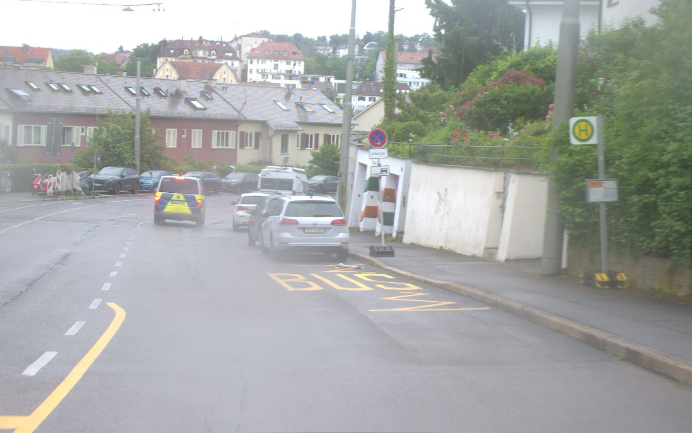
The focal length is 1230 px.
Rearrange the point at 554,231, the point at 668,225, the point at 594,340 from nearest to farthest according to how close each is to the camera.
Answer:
1. the point at 594,340
2. the point at 668,225
3. the point at 554,231

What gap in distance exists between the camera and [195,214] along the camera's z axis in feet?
154

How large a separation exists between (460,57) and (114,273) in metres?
40.9

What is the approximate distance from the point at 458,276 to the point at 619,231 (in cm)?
362

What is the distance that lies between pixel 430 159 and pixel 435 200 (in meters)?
1.51

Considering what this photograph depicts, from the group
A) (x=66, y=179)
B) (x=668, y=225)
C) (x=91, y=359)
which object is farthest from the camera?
(x=66, y=179)

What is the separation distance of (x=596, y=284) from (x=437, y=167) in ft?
48.8

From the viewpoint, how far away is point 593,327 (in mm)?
13198

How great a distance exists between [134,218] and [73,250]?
56.4ft

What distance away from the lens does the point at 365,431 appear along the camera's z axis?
8.23m

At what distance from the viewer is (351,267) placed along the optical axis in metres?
25.1

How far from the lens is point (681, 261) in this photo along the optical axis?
55.7 feet

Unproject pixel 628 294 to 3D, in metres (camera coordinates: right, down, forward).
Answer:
(4.00, 1.14, 17.35)

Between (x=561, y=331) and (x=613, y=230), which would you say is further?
(x=613, y=230)

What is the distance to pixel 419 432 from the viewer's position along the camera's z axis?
8185mm

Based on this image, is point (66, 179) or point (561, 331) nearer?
point (561, 331)

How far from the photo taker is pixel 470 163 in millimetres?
31292

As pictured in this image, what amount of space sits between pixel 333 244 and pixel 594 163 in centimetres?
845

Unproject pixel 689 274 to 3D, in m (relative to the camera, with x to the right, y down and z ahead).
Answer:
(4.60, 0.82, 16.44)

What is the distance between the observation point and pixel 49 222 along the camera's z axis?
42539 millimetres

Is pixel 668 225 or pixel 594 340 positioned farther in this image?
pixel 668 225

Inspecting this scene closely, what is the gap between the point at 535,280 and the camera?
813 inches

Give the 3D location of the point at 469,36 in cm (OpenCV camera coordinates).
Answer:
(619, -855, 6084)
